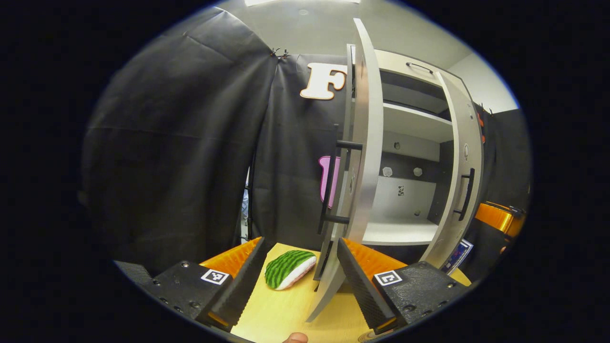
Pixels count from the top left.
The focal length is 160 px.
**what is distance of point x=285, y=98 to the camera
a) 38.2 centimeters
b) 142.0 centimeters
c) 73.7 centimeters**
c

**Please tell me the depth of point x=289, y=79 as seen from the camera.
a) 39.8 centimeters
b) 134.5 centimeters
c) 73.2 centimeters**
c

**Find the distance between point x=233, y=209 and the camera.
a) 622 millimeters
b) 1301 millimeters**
a

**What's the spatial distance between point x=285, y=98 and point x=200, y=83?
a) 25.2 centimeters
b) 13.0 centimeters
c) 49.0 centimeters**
c

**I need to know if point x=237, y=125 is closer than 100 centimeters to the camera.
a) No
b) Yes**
b

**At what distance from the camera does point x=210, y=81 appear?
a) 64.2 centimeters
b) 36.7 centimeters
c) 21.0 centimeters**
b

